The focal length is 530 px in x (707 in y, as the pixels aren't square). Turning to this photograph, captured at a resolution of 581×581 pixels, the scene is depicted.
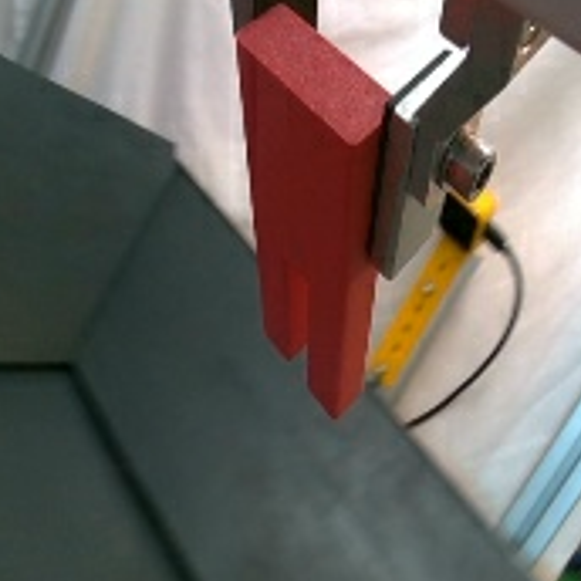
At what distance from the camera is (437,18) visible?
2.039ft

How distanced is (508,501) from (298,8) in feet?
1.567

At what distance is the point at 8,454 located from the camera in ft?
1.318

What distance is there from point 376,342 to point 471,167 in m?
0.473

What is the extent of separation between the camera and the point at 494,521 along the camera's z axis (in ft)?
1.673

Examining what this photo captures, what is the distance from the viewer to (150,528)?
1.438 ft

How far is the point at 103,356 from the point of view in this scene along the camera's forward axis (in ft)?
1.679

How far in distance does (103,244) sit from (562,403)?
0.469m

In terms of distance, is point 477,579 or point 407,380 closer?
point 477,579

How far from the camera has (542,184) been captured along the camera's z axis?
0.527 m

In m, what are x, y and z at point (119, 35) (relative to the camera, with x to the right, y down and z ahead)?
(-0.273, -0.306, 0.847)

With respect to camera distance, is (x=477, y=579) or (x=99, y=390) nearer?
(x=477, y=579)

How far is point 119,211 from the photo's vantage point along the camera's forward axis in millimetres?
567

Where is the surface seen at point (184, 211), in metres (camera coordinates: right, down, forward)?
(-0.120, -0.067, 0.602)

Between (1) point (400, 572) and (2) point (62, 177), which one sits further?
(2) point (62, 177)

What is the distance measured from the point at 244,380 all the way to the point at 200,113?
1.120ft

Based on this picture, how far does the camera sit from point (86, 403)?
495 mm

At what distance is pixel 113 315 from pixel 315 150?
45.7 centimetres

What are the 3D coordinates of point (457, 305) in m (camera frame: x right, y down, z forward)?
(0.177, 0.012, 0.555)

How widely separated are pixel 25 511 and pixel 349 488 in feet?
0.823

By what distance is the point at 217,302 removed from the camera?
54.2 centimetres

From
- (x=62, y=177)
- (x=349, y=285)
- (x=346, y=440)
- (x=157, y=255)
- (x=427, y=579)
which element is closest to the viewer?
(x=349, y=285)

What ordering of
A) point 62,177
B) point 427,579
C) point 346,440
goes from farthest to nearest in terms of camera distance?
point 62,177 > point 346,440 > point 427,579
